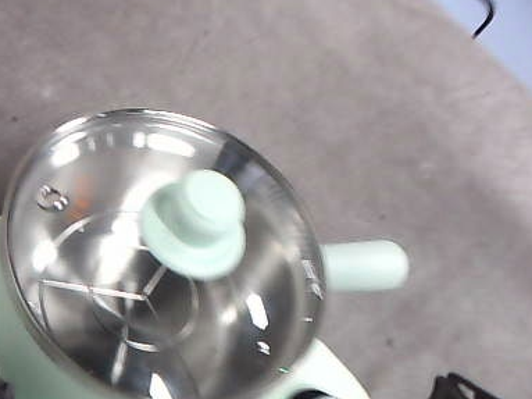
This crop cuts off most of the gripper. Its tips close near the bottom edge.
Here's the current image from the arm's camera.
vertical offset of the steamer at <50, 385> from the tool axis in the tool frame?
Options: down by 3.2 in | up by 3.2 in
down by 3.2 in

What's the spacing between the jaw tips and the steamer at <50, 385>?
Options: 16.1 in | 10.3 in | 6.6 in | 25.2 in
6.6 in

